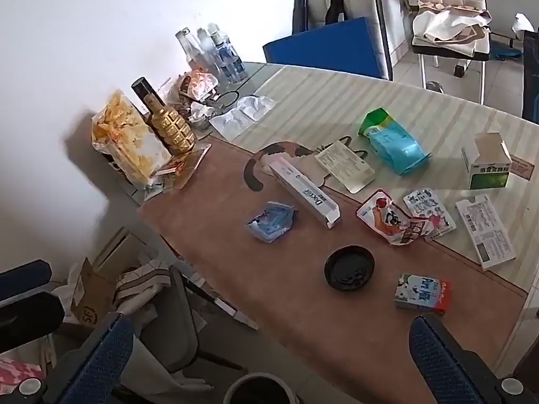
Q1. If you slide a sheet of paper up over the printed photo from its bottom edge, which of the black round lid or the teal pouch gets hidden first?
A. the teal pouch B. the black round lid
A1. B. the black round lid

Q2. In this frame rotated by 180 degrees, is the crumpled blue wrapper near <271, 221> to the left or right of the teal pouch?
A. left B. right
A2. B. right

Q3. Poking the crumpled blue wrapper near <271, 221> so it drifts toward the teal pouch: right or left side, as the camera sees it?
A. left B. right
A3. A. left

